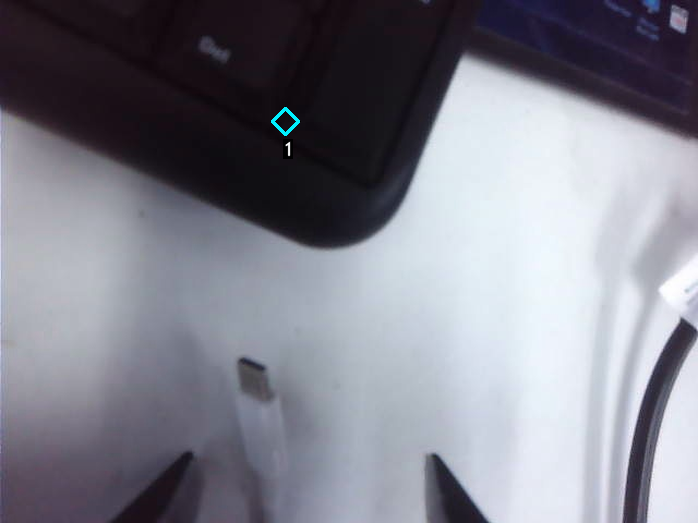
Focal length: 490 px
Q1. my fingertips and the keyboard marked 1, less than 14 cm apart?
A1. yes

